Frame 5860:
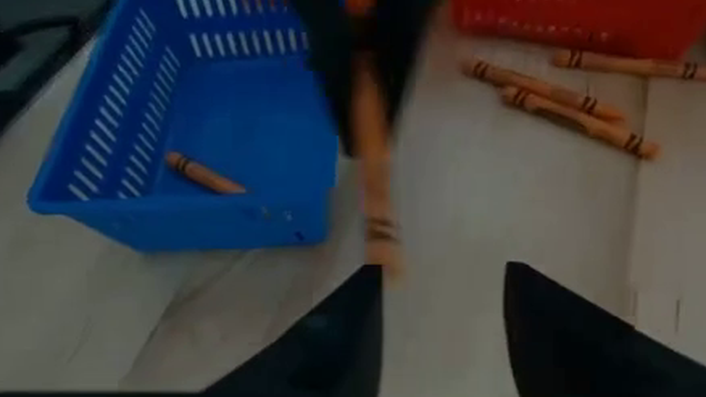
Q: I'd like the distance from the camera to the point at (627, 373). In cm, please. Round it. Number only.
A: 6
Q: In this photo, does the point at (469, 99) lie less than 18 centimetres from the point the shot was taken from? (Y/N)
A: N
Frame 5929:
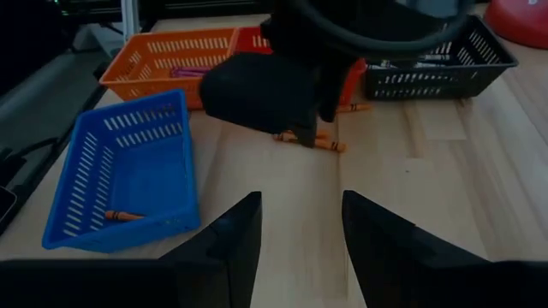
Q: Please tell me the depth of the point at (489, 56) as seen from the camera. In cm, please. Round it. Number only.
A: 31
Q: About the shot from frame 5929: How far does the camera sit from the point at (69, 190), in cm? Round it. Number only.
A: 24
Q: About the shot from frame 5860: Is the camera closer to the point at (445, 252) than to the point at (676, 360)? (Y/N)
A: N
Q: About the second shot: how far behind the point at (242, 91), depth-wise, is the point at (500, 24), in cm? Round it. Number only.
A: 25
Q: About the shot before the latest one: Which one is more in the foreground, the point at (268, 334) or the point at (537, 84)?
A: point at (268, 334)
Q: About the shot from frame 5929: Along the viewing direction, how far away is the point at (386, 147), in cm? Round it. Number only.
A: 29
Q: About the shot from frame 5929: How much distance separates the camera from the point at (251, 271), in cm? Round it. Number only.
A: 8
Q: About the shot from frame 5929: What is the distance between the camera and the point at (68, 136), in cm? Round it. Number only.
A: 35
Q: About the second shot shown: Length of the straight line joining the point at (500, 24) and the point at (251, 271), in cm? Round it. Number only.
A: 50
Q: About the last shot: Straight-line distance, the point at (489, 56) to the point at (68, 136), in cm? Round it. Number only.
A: 51
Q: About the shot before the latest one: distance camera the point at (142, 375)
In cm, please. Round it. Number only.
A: 21
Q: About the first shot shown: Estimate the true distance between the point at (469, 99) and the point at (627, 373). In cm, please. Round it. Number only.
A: 23
